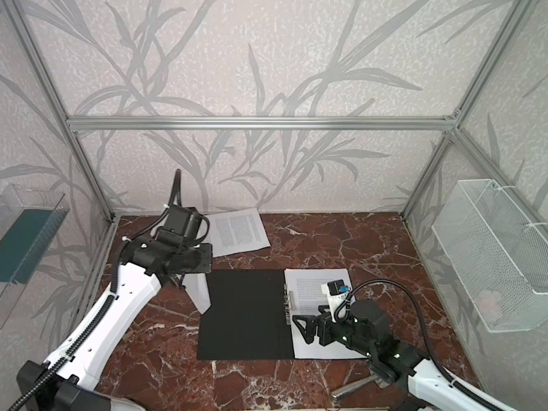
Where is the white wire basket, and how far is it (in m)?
(522, 292), 0.620 m
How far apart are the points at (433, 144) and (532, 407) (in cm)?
78.5
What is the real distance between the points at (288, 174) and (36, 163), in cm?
78.7
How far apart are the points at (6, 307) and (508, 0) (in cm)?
131.4
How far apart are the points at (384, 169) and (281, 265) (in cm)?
51.5
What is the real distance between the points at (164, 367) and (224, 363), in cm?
16.5
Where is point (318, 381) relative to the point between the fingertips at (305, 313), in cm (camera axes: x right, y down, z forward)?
4.0, 18.9, 2.7
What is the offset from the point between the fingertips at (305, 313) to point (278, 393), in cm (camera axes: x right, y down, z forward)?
-7.0, 21.4, 1.0
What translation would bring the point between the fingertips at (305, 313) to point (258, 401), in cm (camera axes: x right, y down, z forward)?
-12.3, 22.8, -0.5
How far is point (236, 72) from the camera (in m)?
0.869
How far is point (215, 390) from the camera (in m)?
0.829
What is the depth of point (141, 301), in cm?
49.2
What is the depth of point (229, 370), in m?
0.858
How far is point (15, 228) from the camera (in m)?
0.762
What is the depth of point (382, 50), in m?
0.835
